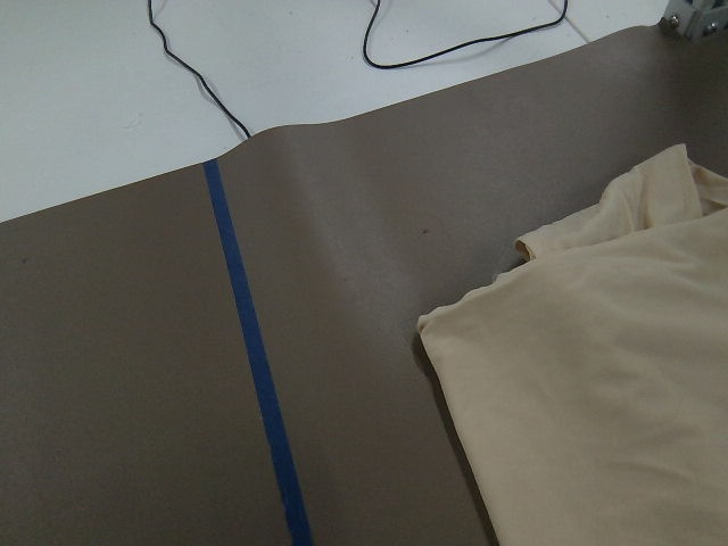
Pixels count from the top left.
Looking at this photo, is the surface at (x=125, y=131) farther from the camera than the surface at (x=507, y=94)? Yes or no?
yes
closer one? the surface at (x=221, y=25) / the surface at (x=514, y=253)
Use a full sentence.
Of the surface at (x=221, y=25) and the surface at (x=514, y=253), the camera is closer to the surface at (x=514, y=253).
what is distance between the surface at (x=600, y=404) and the surface at (x=507, y=94)
Use a full sentence.
The estimated distance from the surface at (x=507, y=94) to the surface at (x=600, y=404) is 233 millimeters.
What's the camera's distance to the surface at (x=341, y=360)? Use a full sentence.
The surface at (x=341, y=360) appears at a camera distance of 294 millimeters.
Estimate the camera's range to the surface at (x=600, y=404). Use a full sentence.
The distance between the lens and the surface at (x=600, y=404) is 268 millimeters.
how far away is the surface at (x=567, y=363) from the camera in this shot
Use a full sentence.
Measured from the camera, the surface at (x=567, y=363) is 277 millimeters away.
